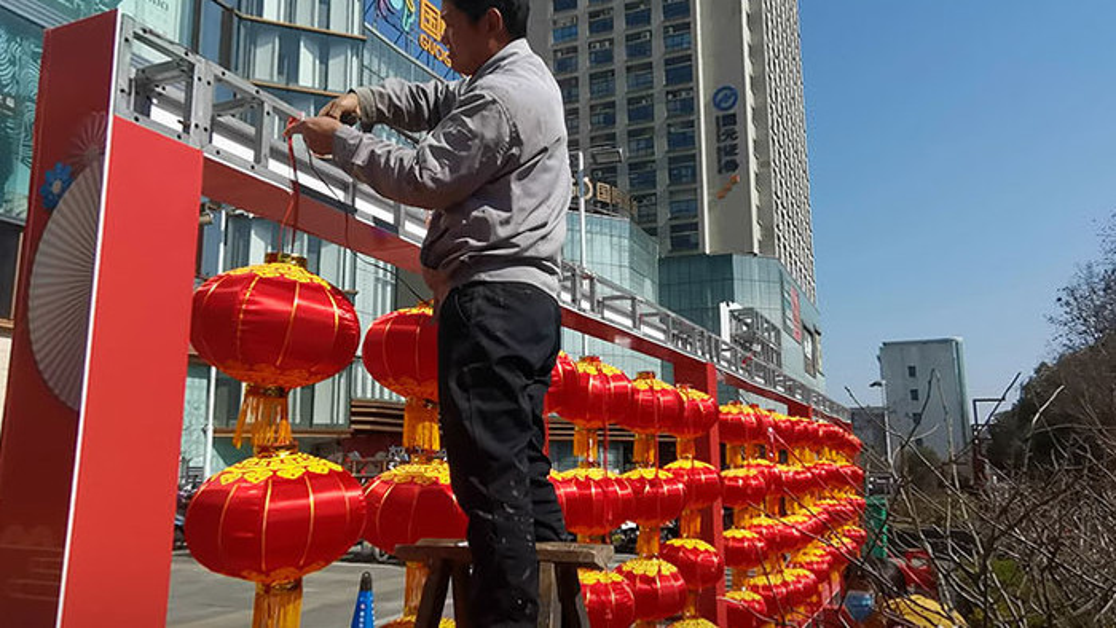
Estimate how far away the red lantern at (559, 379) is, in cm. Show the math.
Opposite edges: (564, 351), (547, 415)
Actual span: about 39.7 cm
Apparent span = sqrt((564 - 547)^2 + (415 - 351)^2) = 66 px
Focal length: about 800 px
Depth = focal length * actual span / apparent span = 800 * 39.7 / 66 = 481.2 cm
